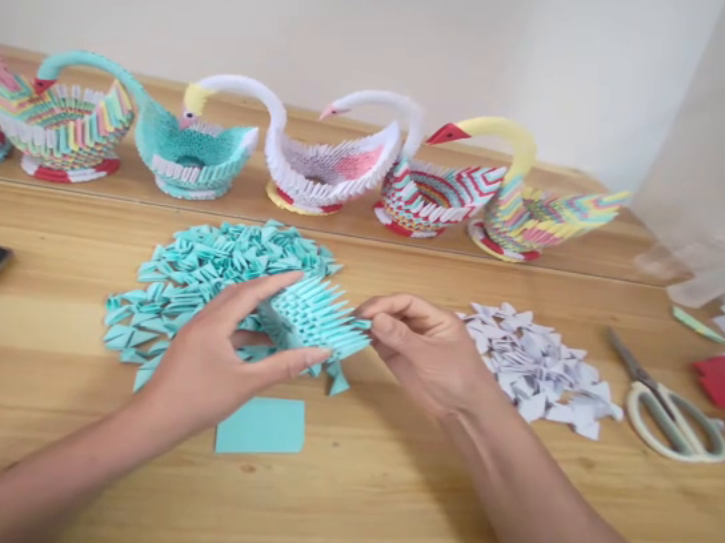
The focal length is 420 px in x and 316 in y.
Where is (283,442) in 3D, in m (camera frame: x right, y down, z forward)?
(-0.060, 0.163, 0.318)

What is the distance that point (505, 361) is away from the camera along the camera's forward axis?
0.453m

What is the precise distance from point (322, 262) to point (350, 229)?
0.373ft

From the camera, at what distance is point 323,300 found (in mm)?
270

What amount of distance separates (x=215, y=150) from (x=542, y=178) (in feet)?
2.247

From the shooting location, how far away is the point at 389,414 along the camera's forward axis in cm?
37.2

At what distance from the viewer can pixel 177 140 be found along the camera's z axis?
0.436 m

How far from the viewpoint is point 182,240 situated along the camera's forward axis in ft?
1.283

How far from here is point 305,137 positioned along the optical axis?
63.2 centimetres

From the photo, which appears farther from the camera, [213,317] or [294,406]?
[294,406]

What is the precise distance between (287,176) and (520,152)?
0.255m

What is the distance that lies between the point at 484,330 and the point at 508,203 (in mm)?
197

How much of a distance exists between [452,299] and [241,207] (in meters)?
0.281

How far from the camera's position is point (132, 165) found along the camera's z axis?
456mm

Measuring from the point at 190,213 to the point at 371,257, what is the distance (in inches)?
8.68

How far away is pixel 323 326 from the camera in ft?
0.872

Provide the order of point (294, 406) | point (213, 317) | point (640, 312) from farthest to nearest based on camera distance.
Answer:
point (640, 312) > point (294, 406) > point (213, 317)

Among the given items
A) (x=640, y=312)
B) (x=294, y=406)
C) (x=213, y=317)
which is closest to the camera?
(x=213, y=317)

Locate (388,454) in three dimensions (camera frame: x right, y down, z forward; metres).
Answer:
(0.016, 0.181, 0.348)

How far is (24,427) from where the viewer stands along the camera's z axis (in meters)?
0.256

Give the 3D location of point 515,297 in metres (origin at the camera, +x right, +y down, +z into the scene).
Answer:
(0.176, 0.036, 0.548)
